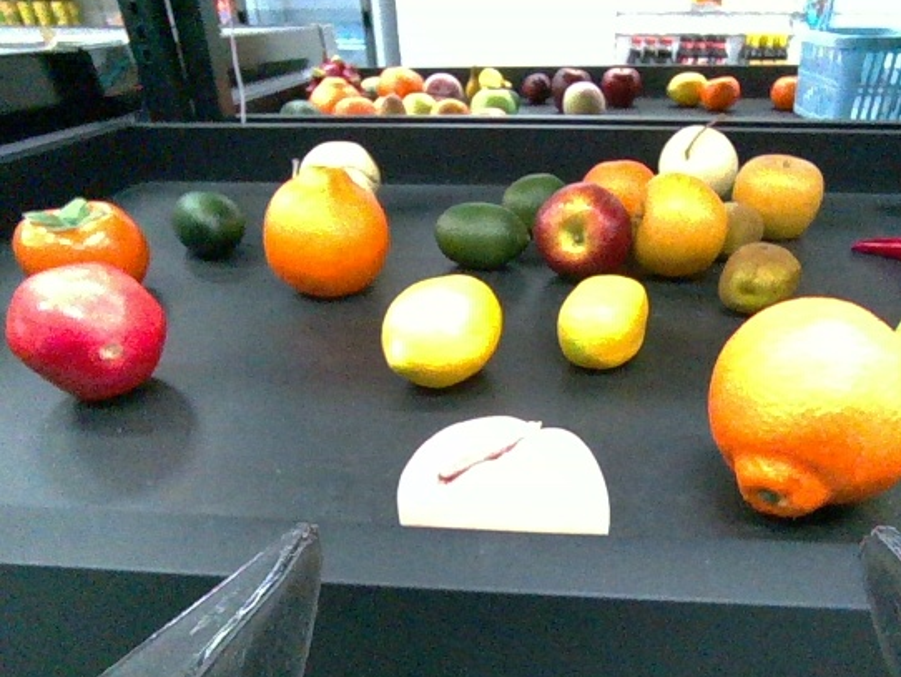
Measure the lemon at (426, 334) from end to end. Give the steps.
True size ≈ 7.6 cm
Opposite edges: (381, 344), (502, 319)
Size in pixels = √((502 - 381)² + (344 - 319)²) = 124 px
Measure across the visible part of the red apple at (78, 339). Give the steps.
True size ≈ 7.7 cm
Opposite edges: (52, 384), (121, 269)
Size in pixels = √((121 - 52)² + (384 - 269)²) = 134 px
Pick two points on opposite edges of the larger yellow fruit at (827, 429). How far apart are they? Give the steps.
True size ≈ 8.9 cm
Opposite edges: (794, 300), (846, 503)
Size in pixels = √((846 - 794)² + (503 - 300)²) = 210 px
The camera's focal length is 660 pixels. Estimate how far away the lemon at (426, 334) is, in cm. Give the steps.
Distance = focal length · true size / size in pixels = 660 · 7.6 / 124 = 40.5 cm
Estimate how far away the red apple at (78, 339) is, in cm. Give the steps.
Distance = focal length · true size / size in pixels = 660 · 7.7 / 134 = 37.9 cm
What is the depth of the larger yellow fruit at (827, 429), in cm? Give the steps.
Distance = focal length · true size / size in pixels = 660 · 8.9 / 210 = 28.0 cm
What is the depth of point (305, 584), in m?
0.093
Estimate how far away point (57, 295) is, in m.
0.365
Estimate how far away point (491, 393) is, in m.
0.408
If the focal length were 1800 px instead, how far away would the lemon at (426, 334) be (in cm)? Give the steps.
Distance = focal length · true size / size in pixels = 1800 · 7.6 / 124 = 110.3 cm
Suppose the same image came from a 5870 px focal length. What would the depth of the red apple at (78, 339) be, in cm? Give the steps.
Distance = focal length · true size / size in pixels = 5870 · 7.7 / 134 = 337.3 cm
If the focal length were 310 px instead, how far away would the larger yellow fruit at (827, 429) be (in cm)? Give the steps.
Distance = focal length · true size / size in pixels = 310 · 8.9 / 210 = 13.1 cm
